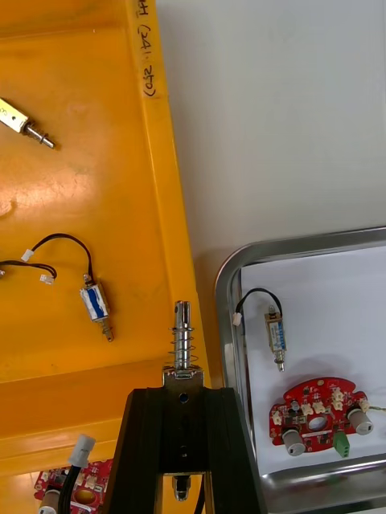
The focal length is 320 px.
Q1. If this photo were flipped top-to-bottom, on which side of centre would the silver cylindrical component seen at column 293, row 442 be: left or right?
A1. Right.

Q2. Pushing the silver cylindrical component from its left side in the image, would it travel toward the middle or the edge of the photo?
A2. The edge.

